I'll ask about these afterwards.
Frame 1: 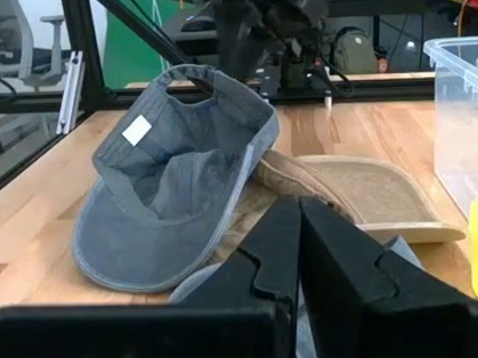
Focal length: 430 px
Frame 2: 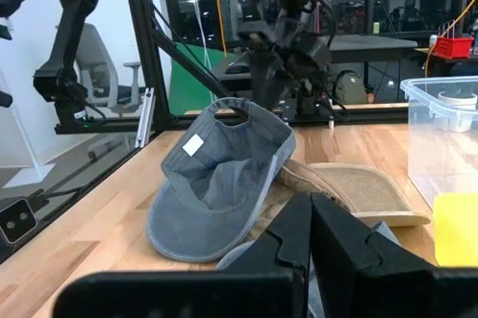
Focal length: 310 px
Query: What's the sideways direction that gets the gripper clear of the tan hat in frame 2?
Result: left
